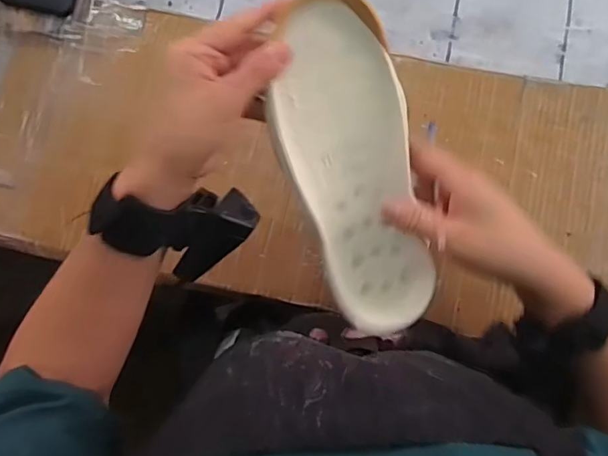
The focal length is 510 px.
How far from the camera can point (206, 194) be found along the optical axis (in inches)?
14.17

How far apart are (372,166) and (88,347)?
21.8 cm

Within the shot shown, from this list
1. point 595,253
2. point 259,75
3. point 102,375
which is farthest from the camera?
point 595,253

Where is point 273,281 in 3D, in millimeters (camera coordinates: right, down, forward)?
(-26, 48, 494)

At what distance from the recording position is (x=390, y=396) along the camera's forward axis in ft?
0.822

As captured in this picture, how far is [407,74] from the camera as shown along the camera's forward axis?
477 millimetres

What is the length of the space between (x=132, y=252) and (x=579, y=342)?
0.942ft

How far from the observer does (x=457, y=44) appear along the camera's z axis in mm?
509

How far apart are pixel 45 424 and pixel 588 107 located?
0.493 metres

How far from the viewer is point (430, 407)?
245 millimetres

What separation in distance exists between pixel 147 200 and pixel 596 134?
404 mm

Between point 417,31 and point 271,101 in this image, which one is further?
point 417,31

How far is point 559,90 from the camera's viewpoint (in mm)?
457

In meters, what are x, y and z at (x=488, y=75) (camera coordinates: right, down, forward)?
(0.183, -0.152, 0.469)

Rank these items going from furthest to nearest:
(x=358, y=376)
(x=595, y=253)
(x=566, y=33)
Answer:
(x=566, y=33)
(x=595, y=253)
(x=358, y=376)

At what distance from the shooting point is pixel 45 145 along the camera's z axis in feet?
1.769

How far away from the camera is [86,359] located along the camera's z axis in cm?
35.7

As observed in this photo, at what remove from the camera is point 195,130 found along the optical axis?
0.962ft

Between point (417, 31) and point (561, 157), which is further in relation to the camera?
point (417, 31)

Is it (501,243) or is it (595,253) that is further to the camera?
(595,253)

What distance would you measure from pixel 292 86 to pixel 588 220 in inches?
12.46

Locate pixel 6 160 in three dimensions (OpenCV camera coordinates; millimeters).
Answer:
(-297, -72, 537)

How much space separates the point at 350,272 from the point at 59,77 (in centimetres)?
38.9
